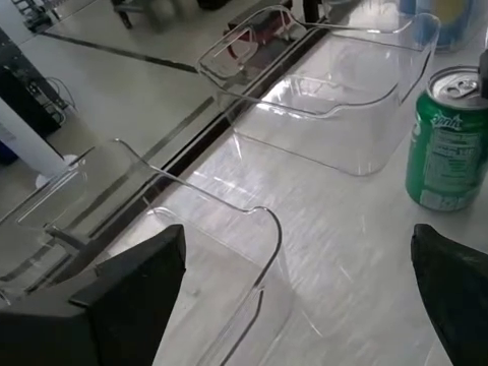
- Side offset from my fingertips to the green can in cm? Count left as positive.
= -12.5
- 33 cm forward along the gripper axis — would that still leave it short of the green can?
= No
- Please tell me how far I should go up or down in the gripper frame to center on the green can. I need it in cm. Count down as positive.
= -0.7
